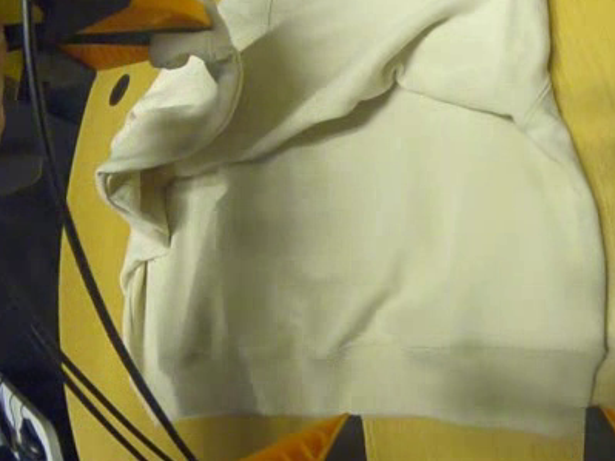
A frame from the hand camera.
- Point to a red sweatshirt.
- I can't see the red sweatshirt here.
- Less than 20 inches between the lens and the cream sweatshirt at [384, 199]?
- yes
